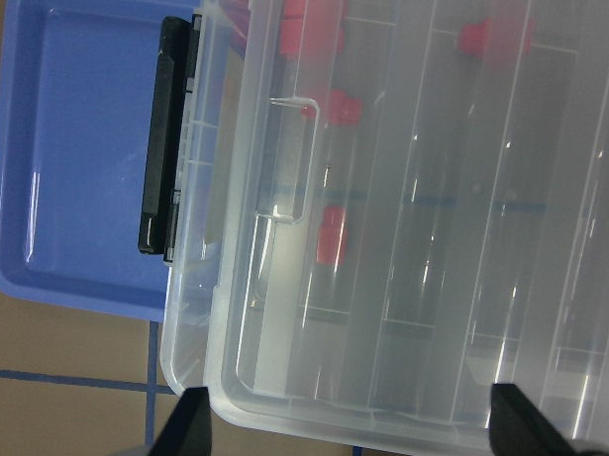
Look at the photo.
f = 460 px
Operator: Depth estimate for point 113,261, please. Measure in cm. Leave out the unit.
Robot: 50.7
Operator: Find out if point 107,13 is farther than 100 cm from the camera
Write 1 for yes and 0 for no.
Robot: 0
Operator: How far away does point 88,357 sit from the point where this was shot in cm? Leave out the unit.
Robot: 52.4
